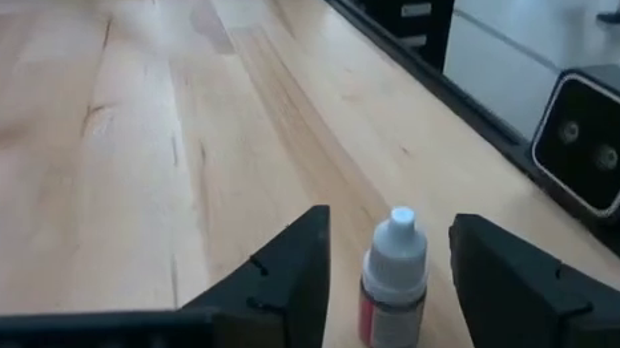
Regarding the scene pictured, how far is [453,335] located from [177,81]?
210 millimetres

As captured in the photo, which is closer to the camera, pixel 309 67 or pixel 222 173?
pixel 222 173

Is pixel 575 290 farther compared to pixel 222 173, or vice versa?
pixel 222 173

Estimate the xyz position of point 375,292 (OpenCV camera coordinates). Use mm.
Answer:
(17, 31, 112)

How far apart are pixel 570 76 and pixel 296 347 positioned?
0.473 feet

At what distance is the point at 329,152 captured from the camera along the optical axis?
205 mm

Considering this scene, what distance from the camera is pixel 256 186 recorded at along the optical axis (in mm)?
188

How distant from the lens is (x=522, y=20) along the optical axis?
8.063 feet

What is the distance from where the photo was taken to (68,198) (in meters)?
0.186

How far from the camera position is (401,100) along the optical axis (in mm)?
242

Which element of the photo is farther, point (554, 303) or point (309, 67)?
point (309, 67)

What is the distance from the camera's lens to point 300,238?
8.5cm

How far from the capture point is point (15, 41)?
1.029 feet

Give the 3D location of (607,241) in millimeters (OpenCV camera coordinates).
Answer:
(112, 26, 152)

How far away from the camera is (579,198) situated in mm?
155

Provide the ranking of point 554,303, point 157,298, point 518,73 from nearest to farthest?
point 554,303
point 157,298
point 518,73

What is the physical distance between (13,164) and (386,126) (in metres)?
0.172

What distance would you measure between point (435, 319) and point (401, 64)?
0.187 m

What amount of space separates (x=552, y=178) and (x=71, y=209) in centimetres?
19.3

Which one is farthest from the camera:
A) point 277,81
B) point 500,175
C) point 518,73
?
point 518,73

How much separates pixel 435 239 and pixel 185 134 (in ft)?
0.430

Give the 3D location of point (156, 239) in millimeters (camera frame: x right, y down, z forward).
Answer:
(-56, 24, 166)

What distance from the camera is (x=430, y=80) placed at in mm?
260
